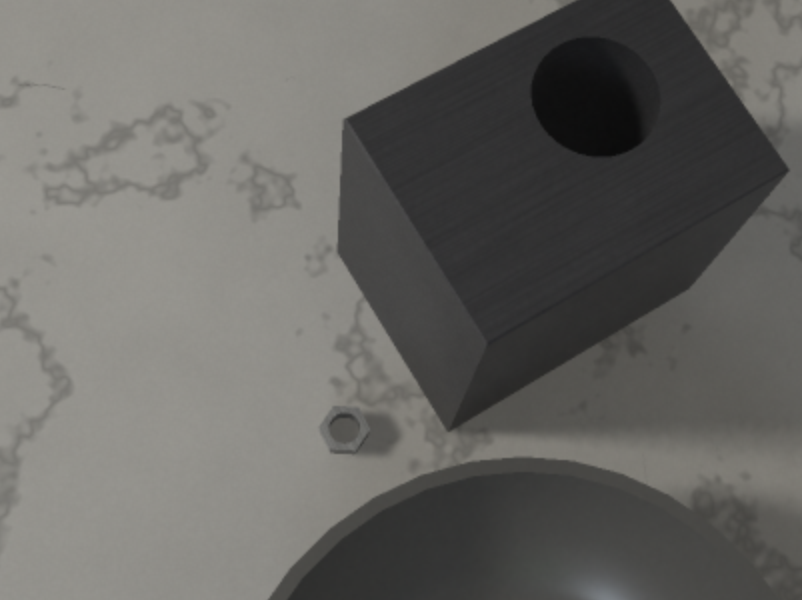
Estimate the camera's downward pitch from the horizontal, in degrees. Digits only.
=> 73
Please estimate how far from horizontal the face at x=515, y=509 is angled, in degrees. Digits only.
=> 57
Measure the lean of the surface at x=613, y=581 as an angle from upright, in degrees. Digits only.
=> 50
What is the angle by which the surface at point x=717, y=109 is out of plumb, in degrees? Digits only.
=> 90
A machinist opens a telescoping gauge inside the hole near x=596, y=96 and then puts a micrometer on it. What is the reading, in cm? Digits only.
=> 2.5
